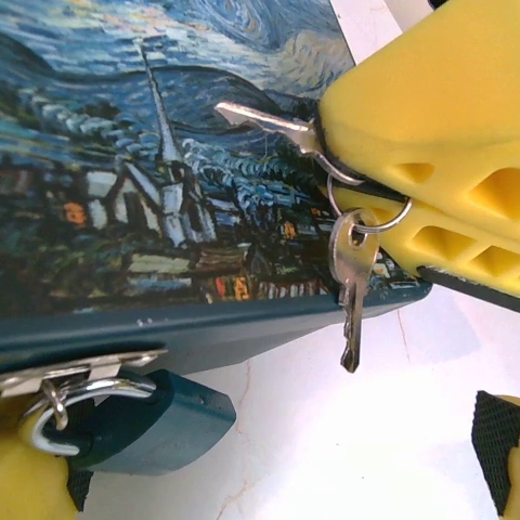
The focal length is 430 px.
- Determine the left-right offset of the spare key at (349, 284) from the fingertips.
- 1.1 cm to the right.
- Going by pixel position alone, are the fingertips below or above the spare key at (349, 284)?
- Below.
